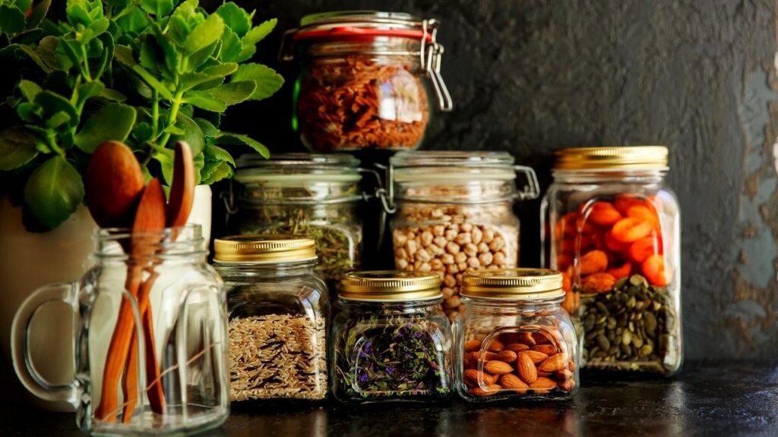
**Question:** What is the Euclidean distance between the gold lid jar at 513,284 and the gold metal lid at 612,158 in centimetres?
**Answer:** 16.4

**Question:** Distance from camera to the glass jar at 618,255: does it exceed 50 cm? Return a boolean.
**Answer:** True

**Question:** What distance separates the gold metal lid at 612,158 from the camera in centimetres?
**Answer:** 96.3

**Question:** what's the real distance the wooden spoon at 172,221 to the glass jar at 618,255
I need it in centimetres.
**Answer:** 35.7

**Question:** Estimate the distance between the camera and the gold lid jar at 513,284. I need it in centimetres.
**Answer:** 86.1

